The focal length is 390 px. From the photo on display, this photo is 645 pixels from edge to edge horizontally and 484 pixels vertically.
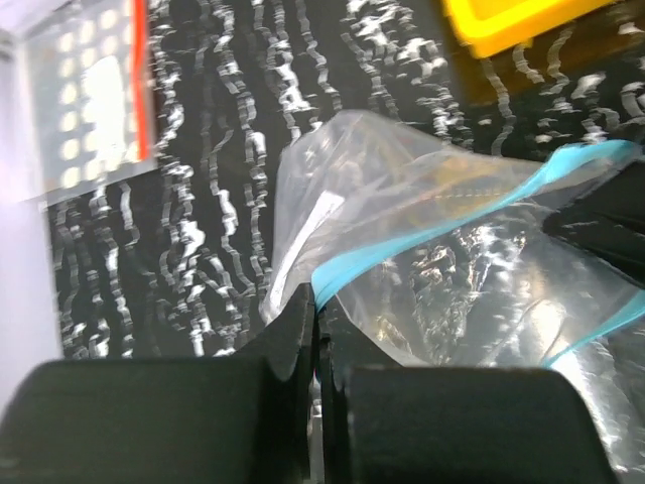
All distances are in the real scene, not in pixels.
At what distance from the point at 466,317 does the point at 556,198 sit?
0.121m

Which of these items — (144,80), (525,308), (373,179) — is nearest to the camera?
(525,308)

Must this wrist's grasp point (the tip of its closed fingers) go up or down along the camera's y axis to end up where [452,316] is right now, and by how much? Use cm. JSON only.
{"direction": "down", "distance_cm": 4.0}

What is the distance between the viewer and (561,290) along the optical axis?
0.304 meters

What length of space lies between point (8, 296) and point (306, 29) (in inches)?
20.00

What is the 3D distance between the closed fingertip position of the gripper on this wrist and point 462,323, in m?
0.221

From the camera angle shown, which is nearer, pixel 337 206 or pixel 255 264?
pixel 337 206

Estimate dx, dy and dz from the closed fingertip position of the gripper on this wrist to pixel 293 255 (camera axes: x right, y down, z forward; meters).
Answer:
(-0.028, -0.009, 0.245)

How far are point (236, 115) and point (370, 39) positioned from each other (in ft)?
0.539

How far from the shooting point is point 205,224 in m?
0.441

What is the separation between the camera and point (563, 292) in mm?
303

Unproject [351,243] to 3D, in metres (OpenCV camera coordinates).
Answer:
(0.026, -0.002, 0.371)

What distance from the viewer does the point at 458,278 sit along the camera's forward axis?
33.5 centimetres

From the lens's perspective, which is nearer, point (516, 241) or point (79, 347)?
point (516, 241)

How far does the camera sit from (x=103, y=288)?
0.489 m

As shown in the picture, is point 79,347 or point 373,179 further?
point 79,347

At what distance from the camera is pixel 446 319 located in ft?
1.093

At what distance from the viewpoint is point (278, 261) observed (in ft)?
1.318

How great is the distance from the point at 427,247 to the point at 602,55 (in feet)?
0.676

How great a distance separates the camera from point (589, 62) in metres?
0.316

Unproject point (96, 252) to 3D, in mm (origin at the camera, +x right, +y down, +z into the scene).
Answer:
(-292, 9, 500)

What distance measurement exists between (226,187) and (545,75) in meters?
0.324

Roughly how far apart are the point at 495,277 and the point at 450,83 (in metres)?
0.179

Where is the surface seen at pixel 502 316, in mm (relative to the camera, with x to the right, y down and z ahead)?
(147, 58, 321)

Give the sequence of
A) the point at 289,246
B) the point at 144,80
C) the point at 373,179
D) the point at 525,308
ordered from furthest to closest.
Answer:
the point at 144,80 > the point at 289,246 > the point at 373,179 > the point at 525,308

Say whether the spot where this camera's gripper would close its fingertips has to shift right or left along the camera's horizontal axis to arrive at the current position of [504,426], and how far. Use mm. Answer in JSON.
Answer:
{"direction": "right", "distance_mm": 17}

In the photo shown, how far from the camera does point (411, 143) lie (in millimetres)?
363
